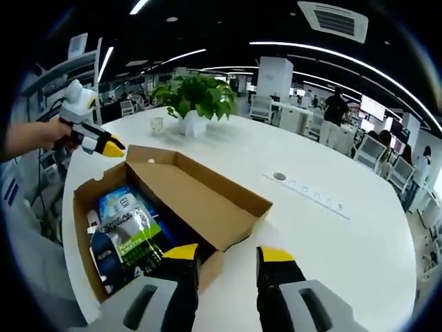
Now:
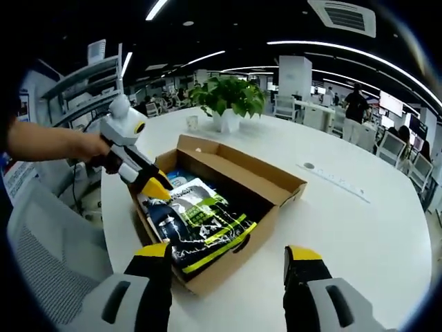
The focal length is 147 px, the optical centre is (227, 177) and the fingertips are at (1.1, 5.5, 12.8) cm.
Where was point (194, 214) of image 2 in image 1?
[130, 248]
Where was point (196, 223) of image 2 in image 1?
[131, 260]
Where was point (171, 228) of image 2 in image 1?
[108, 264]
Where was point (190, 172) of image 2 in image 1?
[138, 190]
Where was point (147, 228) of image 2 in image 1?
[89, 260]
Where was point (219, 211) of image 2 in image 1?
[155, 249]
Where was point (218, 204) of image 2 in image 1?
[155, 239]
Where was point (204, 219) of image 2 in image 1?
[140, 257]
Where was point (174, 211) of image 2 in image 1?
[112, 243]
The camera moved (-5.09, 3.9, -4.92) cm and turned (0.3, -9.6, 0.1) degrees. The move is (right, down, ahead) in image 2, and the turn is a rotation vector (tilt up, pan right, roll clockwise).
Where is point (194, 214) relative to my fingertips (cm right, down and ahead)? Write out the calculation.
Same point in image 1: (130, 248)
Lens distortion: too large to triangulate
Depth by eye ≈ 20.9 cm
Right of the camera ≈ -4.9 cm
Down from the camera ≈ 5.4 cm
From the fingertips = (right, down, depth) - fingertips = (-4.9, 5.4, 20.9) - (1.1, 5.5, 12.8) = (-6.0, -0.1, 8.1) cm
Would the fingertips close on that exact spot? no
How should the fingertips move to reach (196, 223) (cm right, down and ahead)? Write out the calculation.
Same point in image 1: (131, 260)
Lens distortion: too large to triangulate
Depth by eye ≈ 19.6 cm
Right of the camera ≈ -4.3 cm
Down from the camera ≈ 6.4 cm
From the fingertips = (right, down, depth) - fingertips = (-4.3, 6.4, 19.6) - (1.1, 5.5, 12.8) = (-5.4, 0.9, 6.8) cm
Would the fingertips close on that exact spot? no
